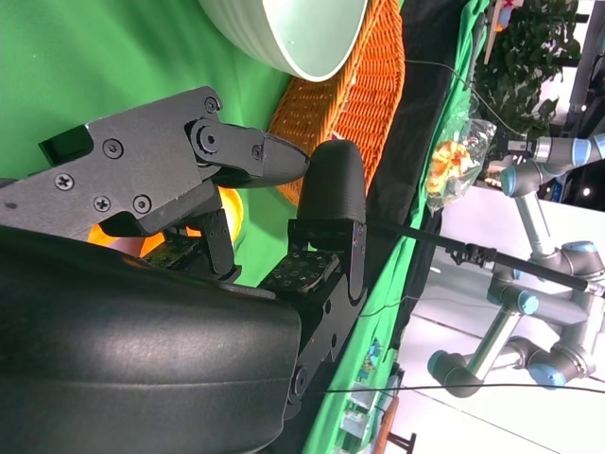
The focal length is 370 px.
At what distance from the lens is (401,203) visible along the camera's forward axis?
907mm

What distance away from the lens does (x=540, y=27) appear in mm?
3681

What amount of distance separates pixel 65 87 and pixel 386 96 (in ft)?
1.43

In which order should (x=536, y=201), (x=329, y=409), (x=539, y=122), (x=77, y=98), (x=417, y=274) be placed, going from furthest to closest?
(x=539, y=122), (x=536, y=201), (x=417, y=274), (x=329, y=409), (x=77, y=98)

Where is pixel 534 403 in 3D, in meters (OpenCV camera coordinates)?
(1.003, 0.784, 1.605)

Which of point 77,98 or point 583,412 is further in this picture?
point 583,412

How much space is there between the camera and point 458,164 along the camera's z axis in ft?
3.18

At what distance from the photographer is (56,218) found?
79 millimetres

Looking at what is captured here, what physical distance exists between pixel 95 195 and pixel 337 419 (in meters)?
0.84

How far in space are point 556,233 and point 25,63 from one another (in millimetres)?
1967

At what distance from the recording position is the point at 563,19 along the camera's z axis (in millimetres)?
3624

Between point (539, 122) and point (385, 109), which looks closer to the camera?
point (385, 109)

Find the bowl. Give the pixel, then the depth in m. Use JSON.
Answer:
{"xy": [292, 27], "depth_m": 0.318}

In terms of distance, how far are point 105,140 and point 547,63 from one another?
15.413 feet

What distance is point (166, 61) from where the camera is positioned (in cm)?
26.8

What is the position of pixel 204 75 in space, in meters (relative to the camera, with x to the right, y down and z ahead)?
(-0.085, -0.125, 0.303)

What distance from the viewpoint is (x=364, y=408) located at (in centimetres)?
83.7

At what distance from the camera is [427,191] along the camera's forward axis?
1.01 m
